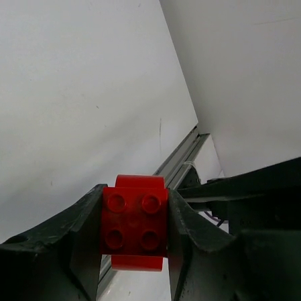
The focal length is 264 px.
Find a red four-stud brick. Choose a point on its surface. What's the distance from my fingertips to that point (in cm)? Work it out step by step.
Where the fingertips would meet: pixel (135, 192), depth ≈ 14.9 cm
Red four-stud brick: pixel (134, 225), depth ≈ 12.1 cm
Ahead = object depth - fingertip depth = 12.1 - 14.9 = -2.8 cm
Right of the fingertips ≈ 0.1 cm
Down from the fingertips ≈ 1.2 cm
Straight-line distance = √(ahead² + right² + down²) = √((-2.8)² + 0.1² + 1.2²) = 3.0 cm
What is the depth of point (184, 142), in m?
0.727
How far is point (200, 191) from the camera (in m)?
0.200
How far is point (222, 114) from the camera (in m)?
0.805
